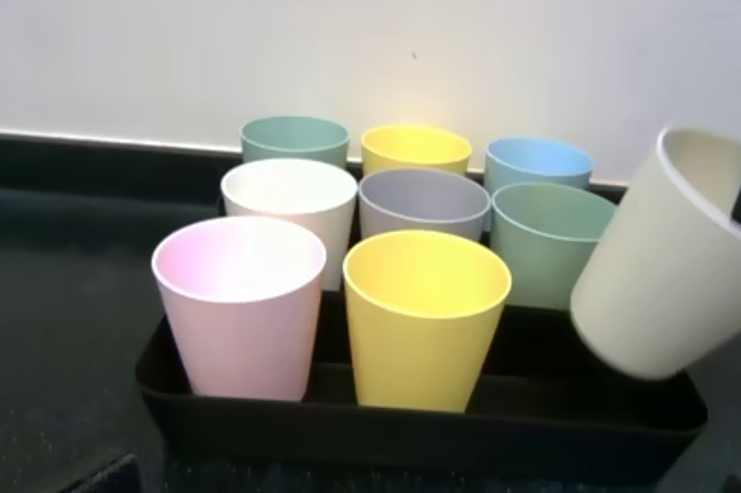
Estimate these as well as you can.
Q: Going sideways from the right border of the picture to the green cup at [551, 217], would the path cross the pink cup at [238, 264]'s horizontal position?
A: No.
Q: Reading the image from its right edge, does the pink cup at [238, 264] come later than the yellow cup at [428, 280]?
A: Yes.
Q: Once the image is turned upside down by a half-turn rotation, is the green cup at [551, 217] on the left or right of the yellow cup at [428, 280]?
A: Left.
